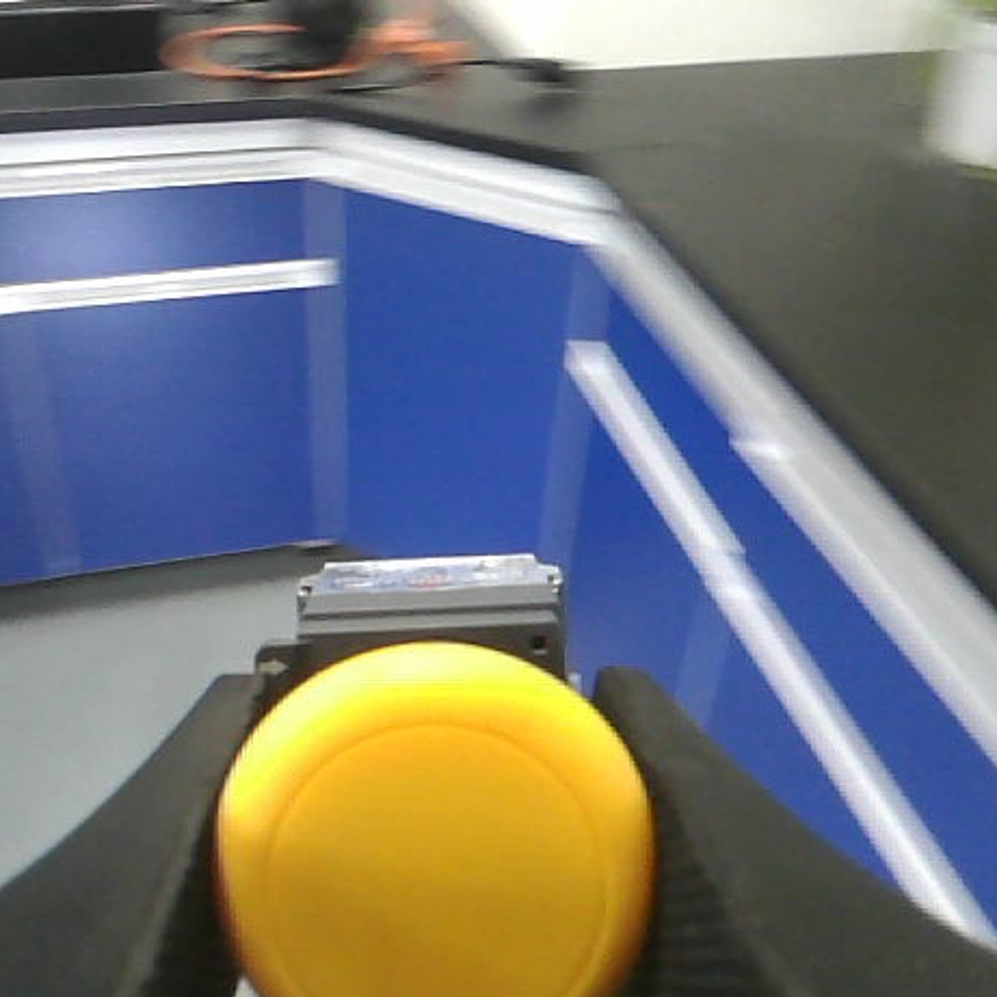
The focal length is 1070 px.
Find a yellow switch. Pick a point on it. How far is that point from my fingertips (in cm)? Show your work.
Where the fingertips would meet: pixel (429, 753), depth: about 12.0 cm
Yellow switch: pixel (431, 833), depth: about 8.9 cm
Ahead = object depth - fingertip depth = 8.9 - 12.0 = -3.1 cm
Right of the fingertips: about 0.0 cm
Down from the fingertips: about -0.1 cm
Straight-line distance = sqrt(ahead^2 + right^2 + down^2) = sqrt((-3.1)^2 + 0.0^2 + (-0.1)^2) = 3.1 cm
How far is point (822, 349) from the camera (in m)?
0.755
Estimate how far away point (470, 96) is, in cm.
134.7
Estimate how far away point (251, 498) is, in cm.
162.7
